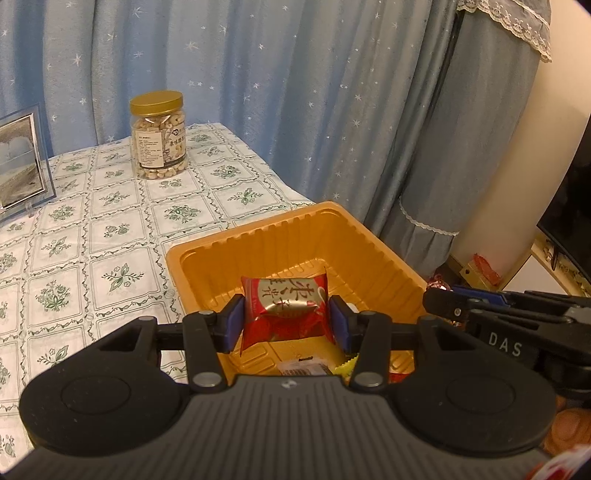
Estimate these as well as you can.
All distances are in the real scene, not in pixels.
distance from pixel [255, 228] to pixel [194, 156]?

31.6 centimeters

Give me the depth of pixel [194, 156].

52.0 centimeters

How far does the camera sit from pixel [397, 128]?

107.2 centimeters

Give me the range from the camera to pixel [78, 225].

32.7 centimeters

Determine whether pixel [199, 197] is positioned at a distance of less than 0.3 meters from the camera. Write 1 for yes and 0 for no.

0

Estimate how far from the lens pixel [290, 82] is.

78.7 centimeters

